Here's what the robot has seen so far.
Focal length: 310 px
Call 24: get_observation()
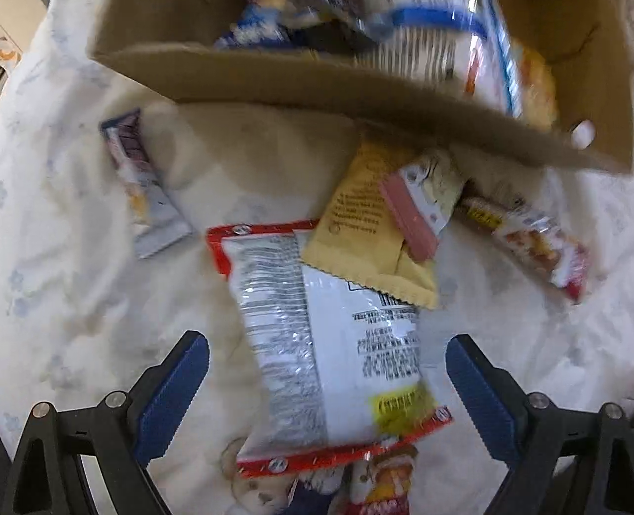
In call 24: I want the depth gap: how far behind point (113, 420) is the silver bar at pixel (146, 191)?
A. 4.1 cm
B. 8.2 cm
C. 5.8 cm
B. 8.2 cm
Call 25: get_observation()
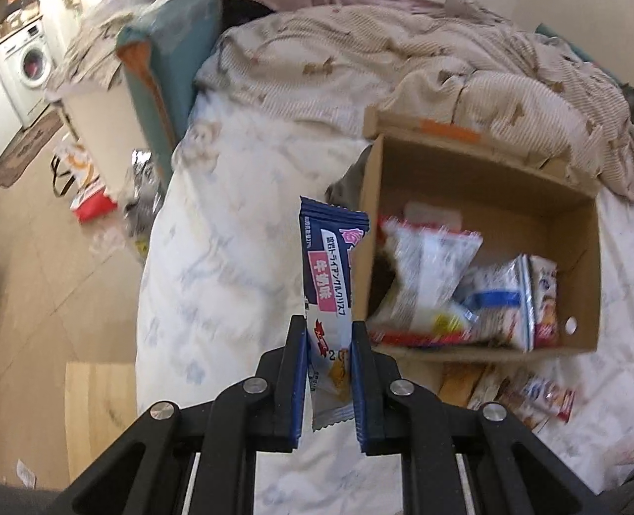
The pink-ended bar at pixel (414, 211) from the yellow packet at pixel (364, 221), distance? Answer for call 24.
2.0 cm
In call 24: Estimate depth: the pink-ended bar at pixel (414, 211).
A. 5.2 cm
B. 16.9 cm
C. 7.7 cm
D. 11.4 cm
D. 11.4 cm
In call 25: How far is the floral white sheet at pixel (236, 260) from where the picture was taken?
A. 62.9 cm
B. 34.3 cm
B. 34.3 cm
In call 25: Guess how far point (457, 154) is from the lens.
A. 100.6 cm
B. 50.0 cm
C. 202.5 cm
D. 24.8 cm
D. 24.8 cm
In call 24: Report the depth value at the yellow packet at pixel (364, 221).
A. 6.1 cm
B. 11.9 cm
B. 11.9 cm
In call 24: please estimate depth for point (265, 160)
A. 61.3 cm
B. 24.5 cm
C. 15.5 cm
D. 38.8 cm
C. 15.5 cm
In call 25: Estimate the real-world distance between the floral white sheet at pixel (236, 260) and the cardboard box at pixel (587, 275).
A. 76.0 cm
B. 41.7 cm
B. 41.7 cm
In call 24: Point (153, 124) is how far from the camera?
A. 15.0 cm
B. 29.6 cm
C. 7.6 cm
A. 15.0 cm
